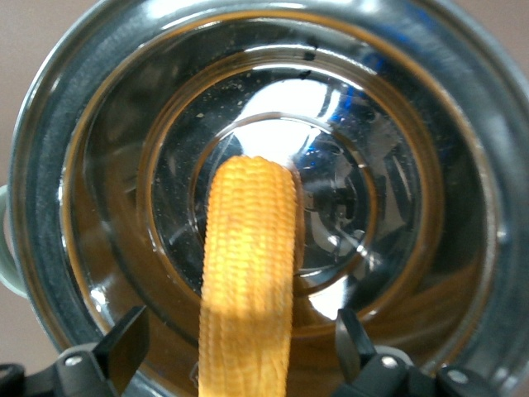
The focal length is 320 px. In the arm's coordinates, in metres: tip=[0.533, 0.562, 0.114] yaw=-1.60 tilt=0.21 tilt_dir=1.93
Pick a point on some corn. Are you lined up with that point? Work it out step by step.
Corn: pixel (250, 235)
Going straight down, the gripper lands at: (245, 316)
Gap right in the image ≈ -0.001 m
Gap up in the image ≈ 0.038 m
Image right, in the arm's axes = (cos(yaw), sin(yaw)) = (cos(-1.60), sin(-1.60)) = (-0.029, -1.000)
Image up, in the arm's axes = (-sin(yaw), cos(yaw)) = (1.000, -0.029)
Move = gap right × image right + gap up × image up = -0.001 × (-0.029, -1.000) + 0.038 × (1.000, -0.029) = (0.038, 0.000) m
Goal = tip + move = (0.533, 0.562) + (0.038, 0.000) = (0.571, 0.562) m
Distance to move = √(0.038² + 0.000²) = 0.038 m
Lined up (within 0.02 m)? 0.038 ≥ 0.02, so no
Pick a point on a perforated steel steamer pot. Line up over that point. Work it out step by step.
Perforated steel steamer pot: pixel (393, 103)
Going straight down, the gripper lands at: (245, 316)
Gap right in the image ≈ 0.076 m
Gap up in the image ≈ 0.107 m
Image right, in the arm's axes = (cos(yaw), sin(yaw)) = (cos(-1.60), sin(-1.60)) = (-0.029, -1.000)
Image up, in the arm's axes = (-sin(yaw), cos(yaw)) = (1.000, -0.029)
Move = gap right × image right + gap up × image up = 0.076 × (-0.029, -1.000) + 0.107 × (1.000, -0.029) = (0.105, -0.079) m
Goal = tip + move = (0.533, 0.562) + (0.105, -0.079) = (0.638, 0.483) m
Distance to move = √(0.105² + (-0.079)²) = 0.131 m
Lined up already (within 0.02 m)? 0.131 ≥ 0.02, so no
